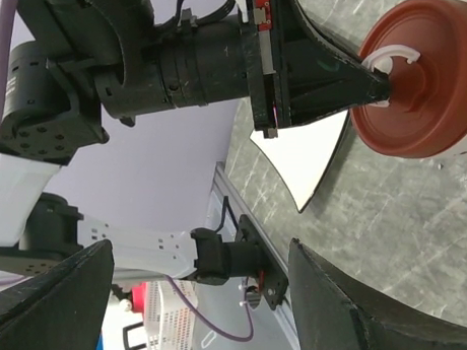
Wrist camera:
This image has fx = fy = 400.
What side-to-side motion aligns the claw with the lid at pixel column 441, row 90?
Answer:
For the lid at pixel column 441, row 90: 6.1 inches to the right.
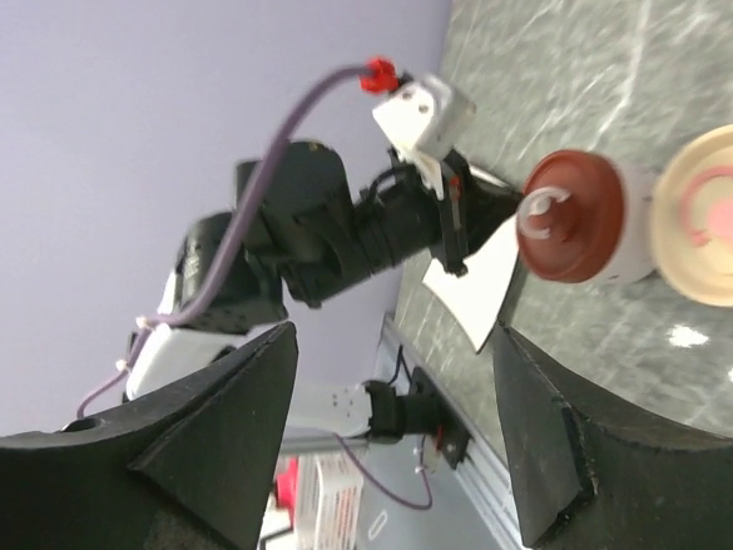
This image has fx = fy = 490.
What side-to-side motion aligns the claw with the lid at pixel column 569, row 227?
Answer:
For the lid at pixel column 569, row 227: 5.3 inches to the right.
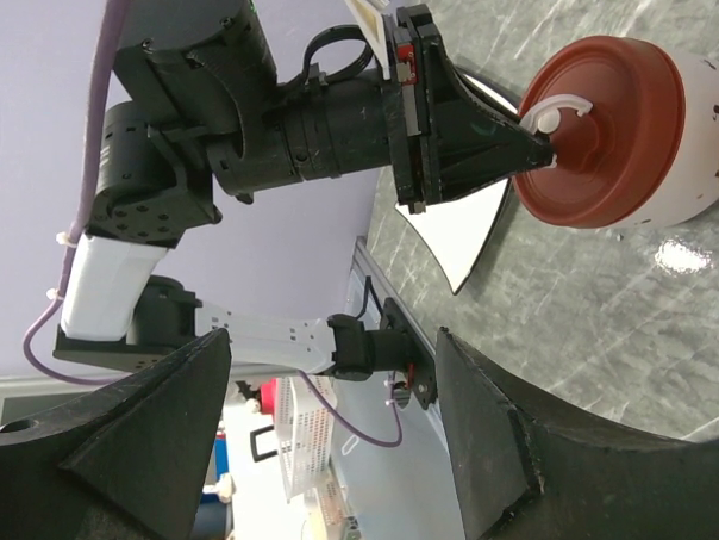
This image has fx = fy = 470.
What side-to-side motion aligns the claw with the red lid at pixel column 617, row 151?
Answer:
For the red lid at pixel column 617, row 151: 6.2 inches to the right.
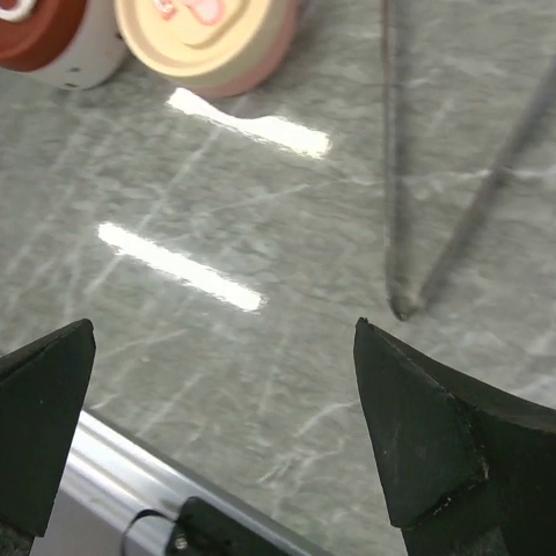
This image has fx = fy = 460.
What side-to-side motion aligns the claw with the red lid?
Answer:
For the red lid: 5.6 inches to the left.
